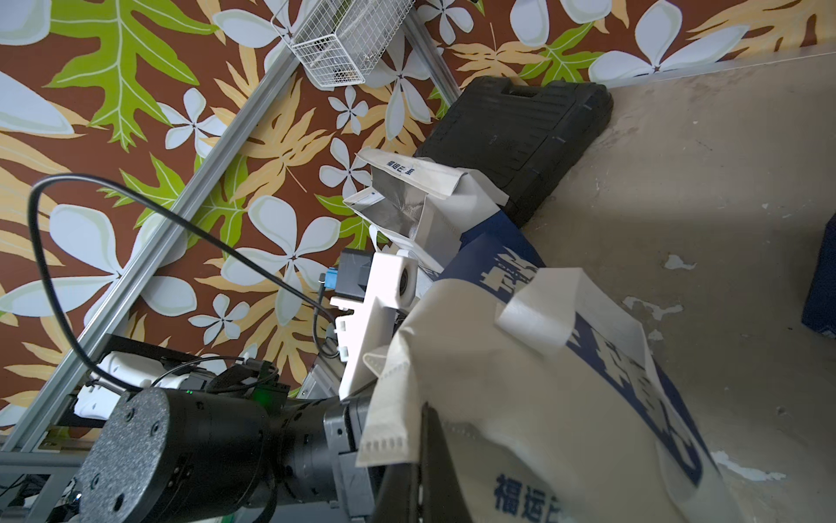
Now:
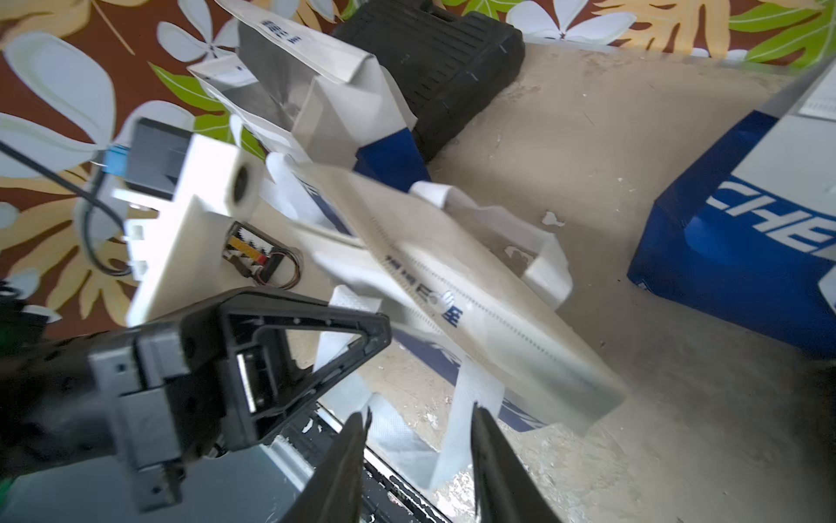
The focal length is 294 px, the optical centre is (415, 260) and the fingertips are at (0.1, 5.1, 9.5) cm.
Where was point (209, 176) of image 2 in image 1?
[384, 281]
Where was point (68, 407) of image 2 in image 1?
[307, 457]
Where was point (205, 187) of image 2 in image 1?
[382, 289]
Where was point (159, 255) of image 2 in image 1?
[356, 341]
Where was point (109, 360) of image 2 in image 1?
[333, 425]
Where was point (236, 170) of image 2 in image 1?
[401, 273]
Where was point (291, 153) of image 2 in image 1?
[413, 250]
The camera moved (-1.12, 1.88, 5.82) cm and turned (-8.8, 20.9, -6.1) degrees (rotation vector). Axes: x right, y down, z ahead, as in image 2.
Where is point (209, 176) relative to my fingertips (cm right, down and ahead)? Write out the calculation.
In image 1: (384, 281)
Lens distortion: small, but non-square pixels can throw off triangulation
Depth ≈ 13.4 cm
Right of the camera ≈ -9.5 cm
Down from the camera ≈ -3.6 cm
From the fingertips = (right, down, depth) - fingertips = (-9.5, -3.6, 13.4) - (0.1, 5.1, 9.5) = (-9.6, -8.7, 3.9) cm
Would closing now pinch that exact spot? no
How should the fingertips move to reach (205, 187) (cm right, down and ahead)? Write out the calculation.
In image 1: (382, 289)
Lens distortion: small, but non-square pixels can throw off triangulation
Depth ≈ 13.4 cm
Right of the camera ≈ -9.6 cm
Down from the camera ≈ -3.1 cm
From the fingertips = (right, down, depth) - fingertips = (-9.6, -3.1, 13.4) - (0.1, 5.1, 9.5) = (-9.7, -8.2, 3.9) cm
Would closing now pinch that exact spot? no
